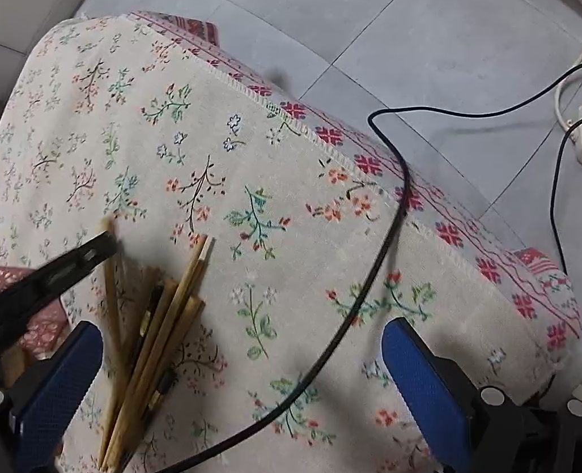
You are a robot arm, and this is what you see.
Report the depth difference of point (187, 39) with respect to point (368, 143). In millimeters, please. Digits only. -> 50
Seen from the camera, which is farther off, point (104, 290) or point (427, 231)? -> point (104, 290)
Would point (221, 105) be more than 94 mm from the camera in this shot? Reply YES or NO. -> YES
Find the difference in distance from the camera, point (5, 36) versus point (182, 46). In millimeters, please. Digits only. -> 475
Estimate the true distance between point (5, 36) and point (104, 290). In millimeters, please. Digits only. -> 1141
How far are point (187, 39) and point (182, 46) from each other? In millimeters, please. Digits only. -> 19
